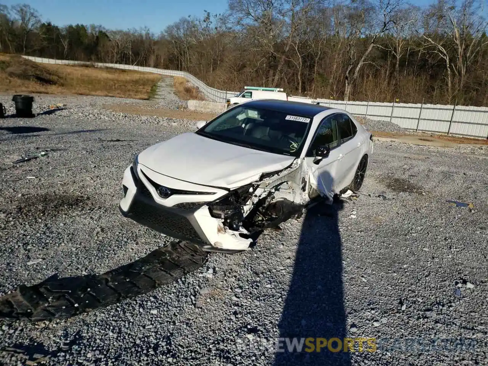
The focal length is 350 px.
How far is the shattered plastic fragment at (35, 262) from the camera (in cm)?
357.8
